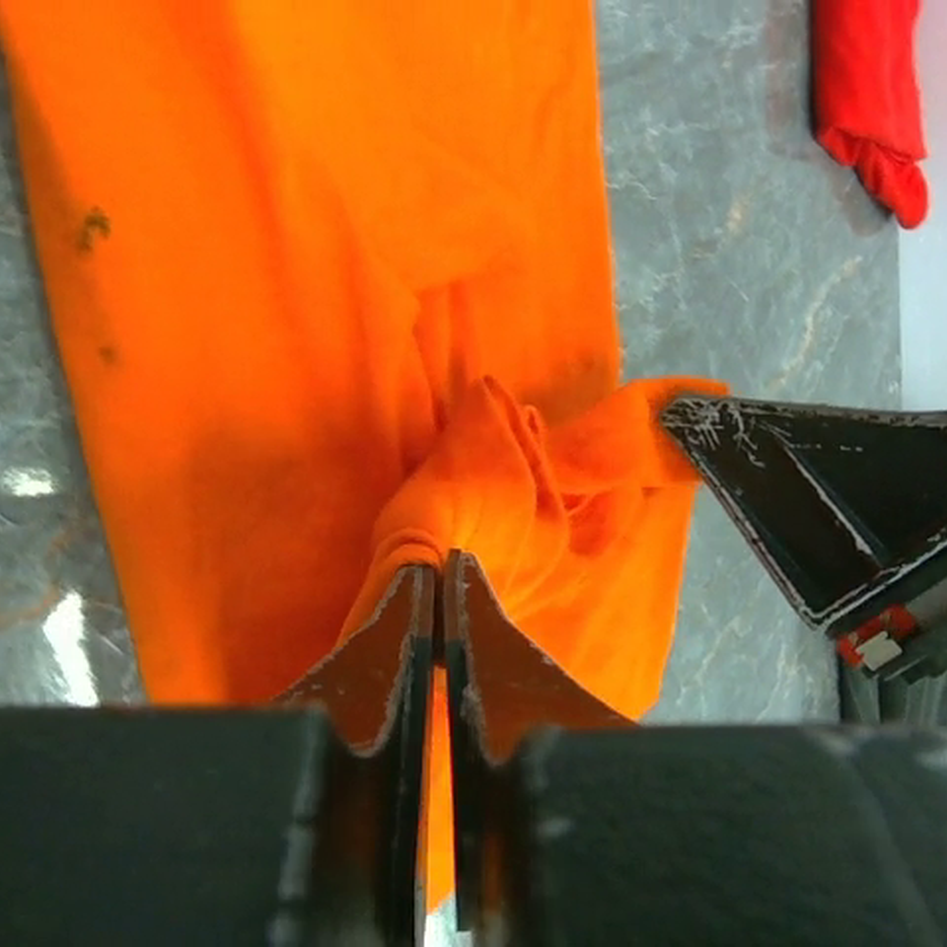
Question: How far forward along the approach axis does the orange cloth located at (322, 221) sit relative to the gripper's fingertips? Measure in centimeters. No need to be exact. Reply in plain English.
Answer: Moving straight along its axis, the tool tip reaches the level of the orange cloth located at (322, 221) after 9 cm.

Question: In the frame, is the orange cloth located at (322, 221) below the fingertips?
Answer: No.

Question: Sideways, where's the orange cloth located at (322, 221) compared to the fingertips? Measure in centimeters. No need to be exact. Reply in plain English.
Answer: I need to move sideways to line up with the orange cloth located at (322, 221), and the move is 3 cm to the left.

